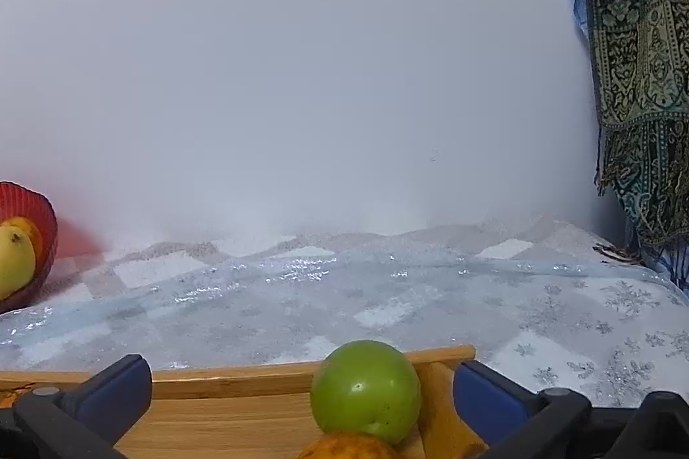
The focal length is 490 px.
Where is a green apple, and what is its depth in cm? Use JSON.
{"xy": [366, 388], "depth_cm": 22.3}
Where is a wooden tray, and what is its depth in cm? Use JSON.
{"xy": [216, 430], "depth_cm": 27.2}
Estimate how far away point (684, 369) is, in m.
0.265
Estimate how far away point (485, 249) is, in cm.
49.5
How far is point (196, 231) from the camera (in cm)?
63.3
